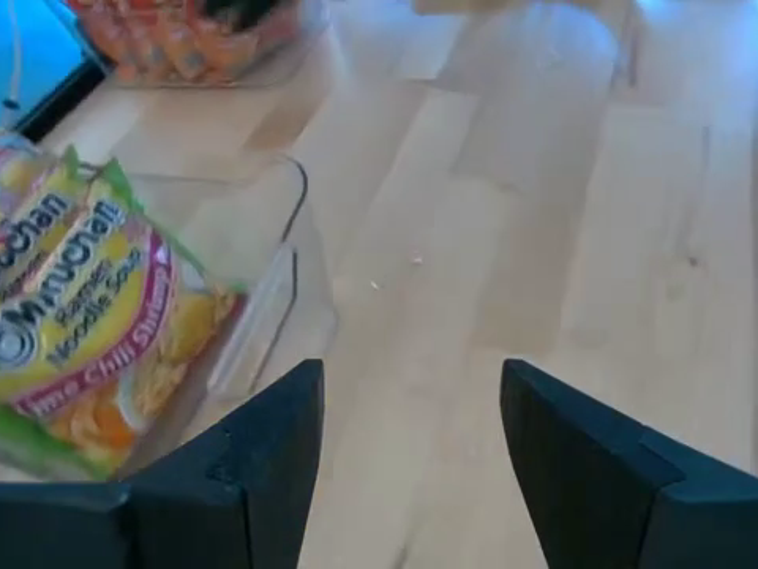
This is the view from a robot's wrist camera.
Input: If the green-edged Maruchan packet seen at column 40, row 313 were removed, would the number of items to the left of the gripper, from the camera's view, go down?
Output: Yes.
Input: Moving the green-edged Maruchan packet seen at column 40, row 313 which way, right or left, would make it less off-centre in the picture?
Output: Right.
